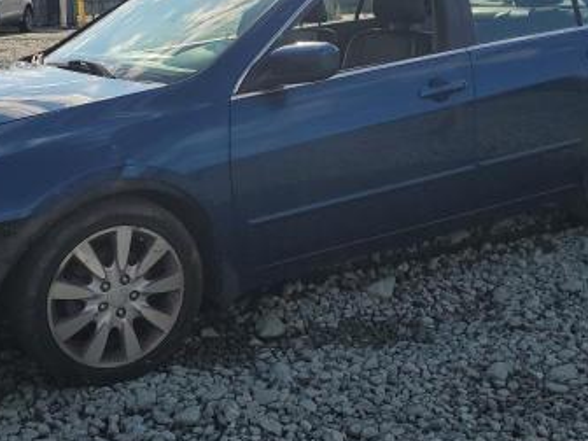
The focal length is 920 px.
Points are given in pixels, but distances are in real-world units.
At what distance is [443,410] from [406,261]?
153cm

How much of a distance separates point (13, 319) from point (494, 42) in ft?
8.67

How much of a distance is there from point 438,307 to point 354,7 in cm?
150

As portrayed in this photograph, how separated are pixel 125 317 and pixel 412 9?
208 centimetres

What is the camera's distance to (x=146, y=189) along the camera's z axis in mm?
3403

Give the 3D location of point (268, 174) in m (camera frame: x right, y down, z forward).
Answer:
(-0.10, -0.19, 3.72)

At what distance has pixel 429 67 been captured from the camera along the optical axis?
14.0ft

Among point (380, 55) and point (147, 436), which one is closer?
point (147, 436)

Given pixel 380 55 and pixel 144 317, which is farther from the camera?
pixel 380 55

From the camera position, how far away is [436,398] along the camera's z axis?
339cm

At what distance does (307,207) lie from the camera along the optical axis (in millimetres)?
3863

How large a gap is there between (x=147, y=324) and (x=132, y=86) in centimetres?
95

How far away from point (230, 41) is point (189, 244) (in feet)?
2.93

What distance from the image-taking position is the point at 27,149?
3.21 metres

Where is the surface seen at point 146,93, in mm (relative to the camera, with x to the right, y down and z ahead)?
(-573, -492, 3532)

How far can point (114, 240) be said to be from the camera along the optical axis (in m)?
3.36

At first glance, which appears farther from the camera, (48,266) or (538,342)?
(538,342)

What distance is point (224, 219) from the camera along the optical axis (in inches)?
143

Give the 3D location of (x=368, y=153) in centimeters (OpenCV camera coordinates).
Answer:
(32, -29, 401)

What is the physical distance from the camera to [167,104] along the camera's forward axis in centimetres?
352

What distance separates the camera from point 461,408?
331cm
